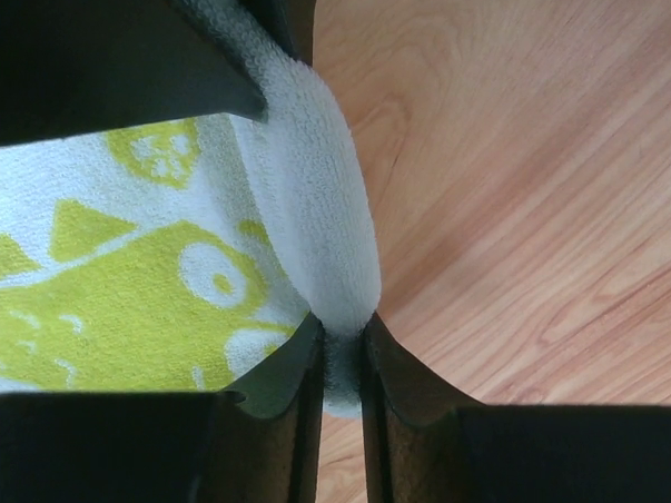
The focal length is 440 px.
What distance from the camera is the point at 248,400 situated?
2.94 inches

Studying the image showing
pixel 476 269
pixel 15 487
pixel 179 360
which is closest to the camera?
pixel 15 487

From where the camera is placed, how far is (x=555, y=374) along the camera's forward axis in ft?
0.51

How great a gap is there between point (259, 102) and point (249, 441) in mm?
66

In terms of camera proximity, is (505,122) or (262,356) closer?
(505,122)

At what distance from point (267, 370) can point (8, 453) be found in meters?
0.06

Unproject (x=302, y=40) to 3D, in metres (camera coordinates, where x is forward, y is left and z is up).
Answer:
(0.079, 0.006, 0.038)

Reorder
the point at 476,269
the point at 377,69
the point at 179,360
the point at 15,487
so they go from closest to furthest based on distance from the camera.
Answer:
1. the point at 15,487
2. the point at 377,69
3. the point at 476,269
4. the point at 179,360

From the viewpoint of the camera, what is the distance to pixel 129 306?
0.15 metres

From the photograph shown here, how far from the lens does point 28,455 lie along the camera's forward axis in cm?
3.1

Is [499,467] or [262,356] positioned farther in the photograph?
[262,356]

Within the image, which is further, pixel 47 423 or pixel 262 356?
pixel 262 356

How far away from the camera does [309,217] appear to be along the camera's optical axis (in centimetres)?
11.3

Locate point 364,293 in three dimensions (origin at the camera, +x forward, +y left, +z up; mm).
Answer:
(124, -8, -12)

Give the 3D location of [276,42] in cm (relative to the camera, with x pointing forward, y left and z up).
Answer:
(7.7, 1.0, 3.7)

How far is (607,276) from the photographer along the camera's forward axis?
0.14 metres

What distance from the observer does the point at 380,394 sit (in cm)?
7.9

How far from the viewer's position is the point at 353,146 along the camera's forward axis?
11.1 cm

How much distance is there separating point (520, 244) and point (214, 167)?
9.5cm

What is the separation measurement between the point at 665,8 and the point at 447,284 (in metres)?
0.09

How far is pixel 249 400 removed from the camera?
0.245 feet

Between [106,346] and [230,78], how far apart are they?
0.424 ft
